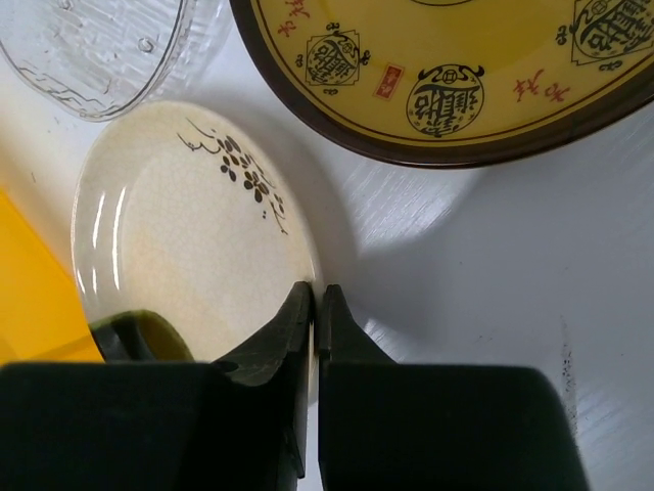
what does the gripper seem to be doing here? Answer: gripping a plate's edge
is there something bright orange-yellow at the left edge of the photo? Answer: yes, there's something orange-yellow at the left edge.
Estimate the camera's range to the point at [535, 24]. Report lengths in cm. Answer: 10.5 cm
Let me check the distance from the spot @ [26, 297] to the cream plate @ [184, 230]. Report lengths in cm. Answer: 10.5 cm
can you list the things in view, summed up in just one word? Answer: dishes
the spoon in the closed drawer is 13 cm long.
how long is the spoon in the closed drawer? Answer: 13 cm
